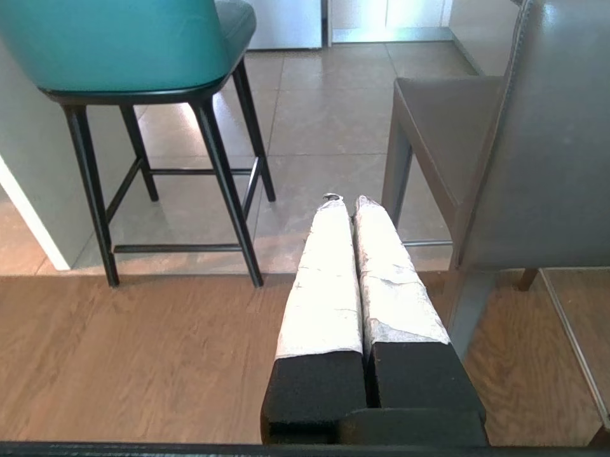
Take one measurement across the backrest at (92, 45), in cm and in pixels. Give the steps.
Physical size ≈ 35.8 cm
Edge pixels: (7, 45), (224, 45)
Apparent size = 224 - 7 = 217 px
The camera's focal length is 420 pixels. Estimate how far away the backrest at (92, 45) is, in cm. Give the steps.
Depth = focal length · physical size / apparent size = 420 · 35.8 / 217 = 69.3 cm
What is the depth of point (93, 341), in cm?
100.6
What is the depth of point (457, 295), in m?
0.47
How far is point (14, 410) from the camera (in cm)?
88.2
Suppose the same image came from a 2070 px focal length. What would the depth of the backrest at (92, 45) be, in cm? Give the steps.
Depth = focal length · physical size / apparent size = 2070 · 35.8 / 217 = 341.5 cm
